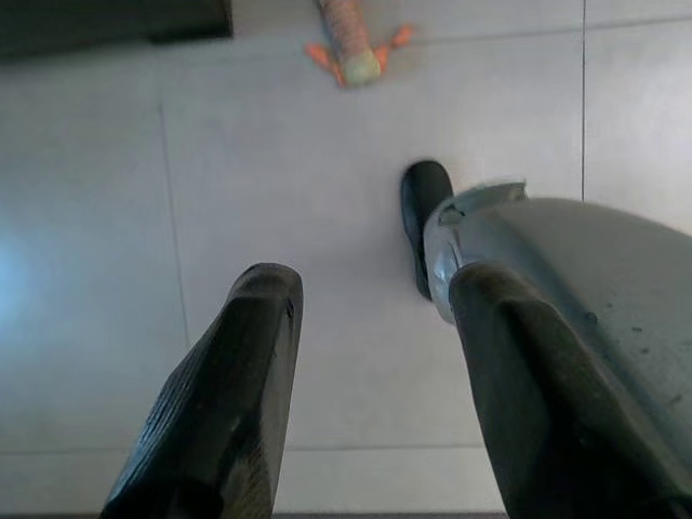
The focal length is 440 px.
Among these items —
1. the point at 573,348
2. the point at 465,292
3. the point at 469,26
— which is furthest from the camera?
the point at 469,26

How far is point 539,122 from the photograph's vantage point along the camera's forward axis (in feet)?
1.845

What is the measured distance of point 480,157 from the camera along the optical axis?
0.574 m

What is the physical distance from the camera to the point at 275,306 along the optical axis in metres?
0.076

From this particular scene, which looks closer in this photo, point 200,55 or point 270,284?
point 270,284

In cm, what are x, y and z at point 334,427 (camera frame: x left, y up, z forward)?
(2.3, -25.1, 65.3)

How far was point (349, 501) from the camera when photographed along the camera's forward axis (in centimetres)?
67.3

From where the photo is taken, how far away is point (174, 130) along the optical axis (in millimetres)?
598

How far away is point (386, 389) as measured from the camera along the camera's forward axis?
0.640m

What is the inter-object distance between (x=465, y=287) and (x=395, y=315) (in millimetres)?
532

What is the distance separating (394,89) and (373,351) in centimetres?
36.1

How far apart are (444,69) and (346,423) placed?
512 mm

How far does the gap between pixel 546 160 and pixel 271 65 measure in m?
0.381

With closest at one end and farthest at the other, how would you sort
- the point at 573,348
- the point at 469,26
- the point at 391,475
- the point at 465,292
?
the point at 573,348 < the point at 465,292 < the point at 469,26 < the point at 391,475

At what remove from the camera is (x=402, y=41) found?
21.66 inches

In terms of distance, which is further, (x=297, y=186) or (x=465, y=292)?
(x=297, y=186)

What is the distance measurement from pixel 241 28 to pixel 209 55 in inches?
2.22

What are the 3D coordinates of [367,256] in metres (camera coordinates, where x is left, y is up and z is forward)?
(-0.024, 0.005, 0.608)

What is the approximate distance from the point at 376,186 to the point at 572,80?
0.280 meters

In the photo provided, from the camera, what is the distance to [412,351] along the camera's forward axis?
2.061 feet

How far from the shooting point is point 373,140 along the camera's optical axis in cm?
57.8

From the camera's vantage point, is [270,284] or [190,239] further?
[190,239]

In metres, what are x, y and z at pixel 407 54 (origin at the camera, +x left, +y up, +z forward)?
(-0.072, 0.261, 0.553)
